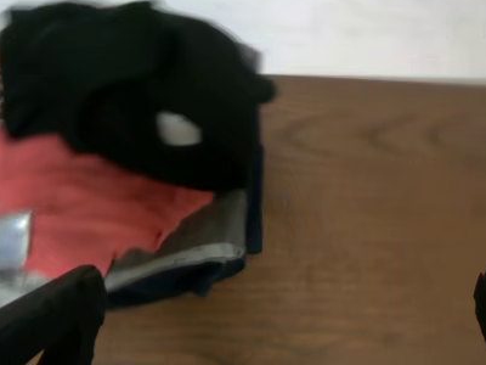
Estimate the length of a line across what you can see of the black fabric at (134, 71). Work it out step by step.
Actual size ≈ 11.4 cm
Edges: (109, 159), (153, 8)
Size in pixels = sqrt((153 - 109)^2 + (159 - 8)^2) = 157 px
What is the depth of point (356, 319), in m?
0.398
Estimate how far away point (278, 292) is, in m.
0.400
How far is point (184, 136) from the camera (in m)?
0.303
